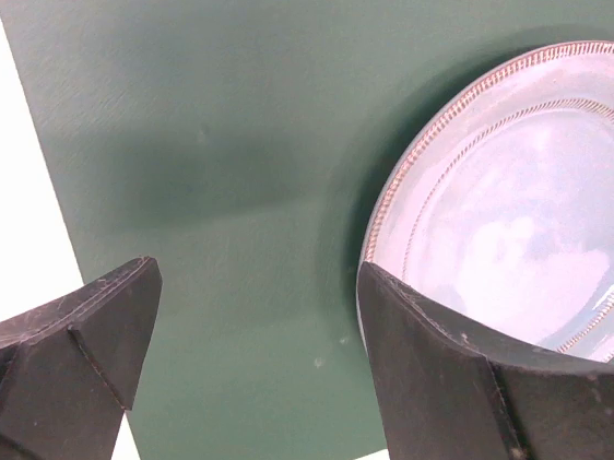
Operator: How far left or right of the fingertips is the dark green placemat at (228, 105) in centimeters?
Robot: Estimate: 1.4 cm left.
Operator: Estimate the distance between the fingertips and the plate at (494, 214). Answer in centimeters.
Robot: About 14.9 cm straight-line.
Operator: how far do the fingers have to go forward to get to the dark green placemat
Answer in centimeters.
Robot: Still 7.1 cm.
